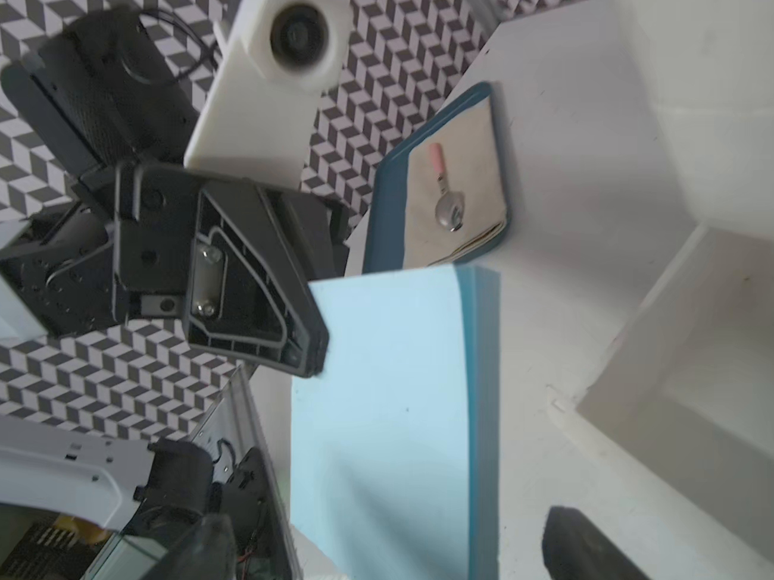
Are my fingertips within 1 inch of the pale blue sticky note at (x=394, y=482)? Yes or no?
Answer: yes
